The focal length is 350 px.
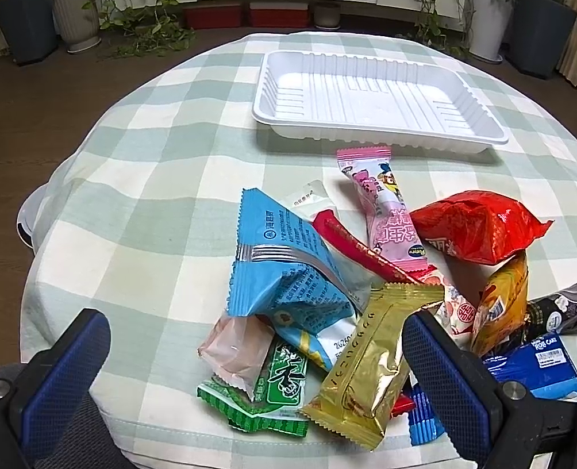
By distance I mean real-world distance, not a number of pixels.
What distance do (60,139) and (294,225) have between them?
136.9 centimetres

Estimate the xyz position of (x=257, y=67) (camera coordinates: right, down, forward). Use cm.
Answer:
(-4.0, -23.6, 46.2)

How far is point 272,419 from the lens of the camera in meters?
0.173

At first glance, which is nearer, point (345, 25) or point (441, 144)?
point (441, 144)

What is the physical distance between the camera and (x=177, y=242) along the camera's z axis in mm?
264

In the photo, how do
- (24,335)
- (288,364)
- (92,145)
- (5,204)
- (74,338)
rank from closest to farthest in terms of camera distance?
(74,338)
(288,364)
(24,335)
(92,145)
(5,204)

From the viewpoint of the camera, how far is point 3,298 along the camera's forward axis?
74.4cm

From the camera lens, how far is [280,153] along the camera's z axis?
33.9 cm

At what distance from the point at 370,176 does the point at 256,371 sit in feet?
0.563

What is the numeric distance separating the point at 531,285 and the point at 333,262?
0.621ft

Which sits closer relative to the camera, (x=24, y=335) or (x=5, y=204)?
(x=24, y=335)

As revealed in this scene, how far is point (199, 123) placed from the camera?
14.15 inches

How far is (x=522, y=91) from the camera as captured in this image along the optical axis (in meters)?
1.556

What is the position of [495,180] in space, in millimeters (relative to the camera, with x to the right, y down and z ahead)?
(221, -53, 328)

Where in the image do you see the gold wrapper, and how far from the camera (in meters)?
(373, 362), 0.164 meters

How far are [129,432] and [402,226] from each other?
226 millimetres

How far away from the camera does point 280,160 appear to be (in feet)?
1.090

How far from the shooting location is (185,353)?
207 mm
